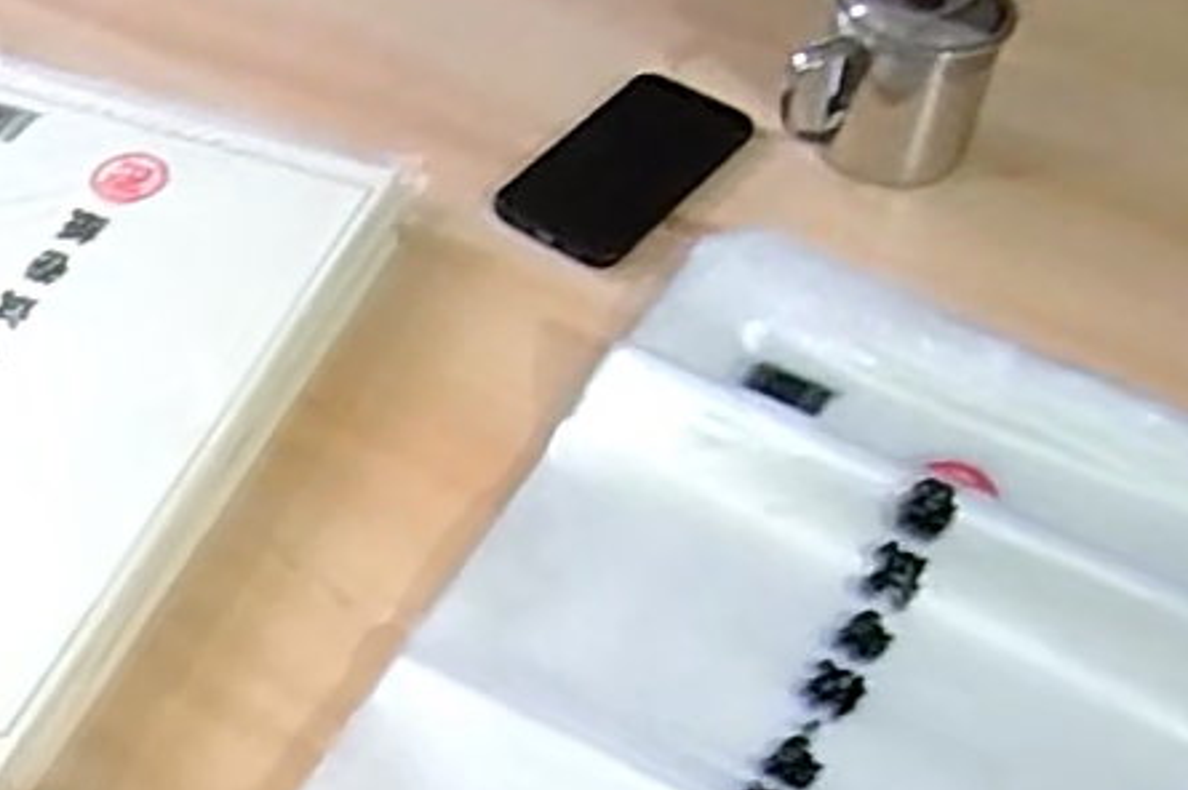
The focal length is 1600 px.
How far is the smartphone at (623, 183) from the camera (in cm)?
84.8
